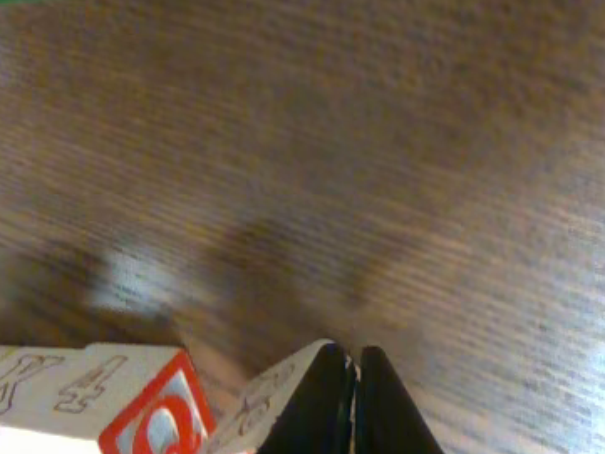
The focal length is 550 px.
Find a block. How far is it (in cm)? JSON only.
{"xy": [116, 419], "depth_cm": 11.0}
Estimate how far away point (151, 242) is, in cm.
12.2
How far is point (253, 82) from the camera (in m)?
0.098
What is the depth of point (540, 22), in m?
0.078
